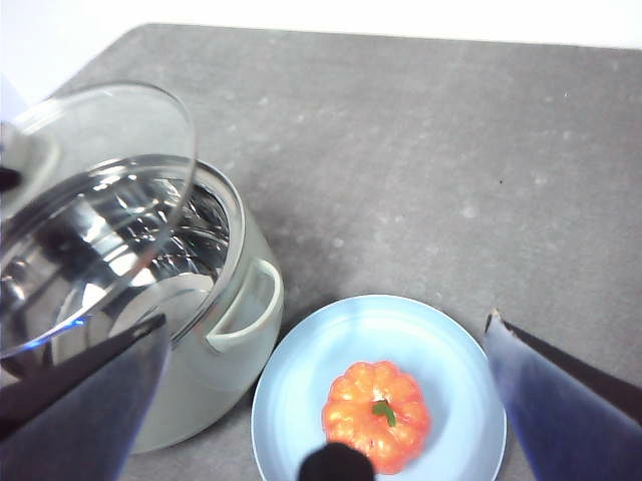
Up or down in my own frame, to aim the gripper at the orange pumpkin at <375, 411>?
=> down
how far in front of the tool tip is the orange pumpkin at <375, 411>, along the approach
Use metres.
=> 0.138m
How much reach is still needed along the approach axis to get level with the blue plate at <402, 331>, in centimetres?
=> 23.6cm
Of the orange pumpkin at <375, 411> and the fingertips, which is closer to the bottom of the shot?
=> the orange pumpkin at <375, 411>
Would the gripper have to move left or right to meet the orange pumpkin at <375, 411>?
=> right
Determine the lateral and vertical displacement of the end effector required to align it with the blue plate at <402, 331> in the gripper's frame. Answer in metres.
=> right 0.067m, down 0.154m
